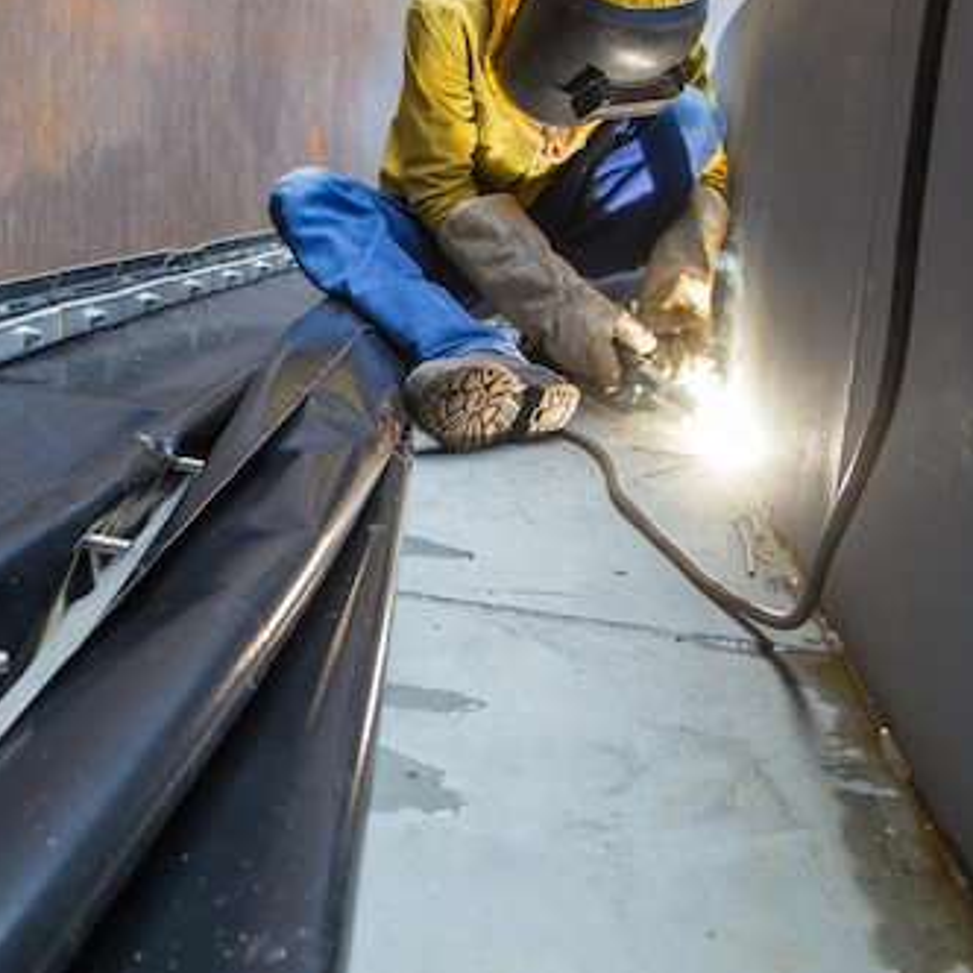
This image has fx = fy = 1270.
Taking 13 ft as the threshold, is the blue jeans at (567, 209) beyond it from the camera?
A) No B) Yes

A) No

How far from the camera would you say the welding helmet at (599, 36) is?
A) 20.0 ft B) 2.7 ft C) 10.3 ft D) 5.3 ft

D) 5.3 ft

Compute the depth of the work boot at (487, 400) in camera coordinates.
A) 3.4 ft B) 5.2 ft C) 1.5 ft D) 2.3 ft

B) 5.2 ft

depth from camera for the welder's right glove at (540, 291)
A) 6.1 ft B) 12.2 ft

A) 6.1 ft

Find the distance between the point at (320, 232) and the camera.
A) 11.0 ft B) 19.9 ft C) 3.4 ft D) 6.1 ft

D) 6.1 ft

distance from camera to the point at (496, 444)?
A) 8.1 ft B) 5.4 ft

B) 5.4 ft

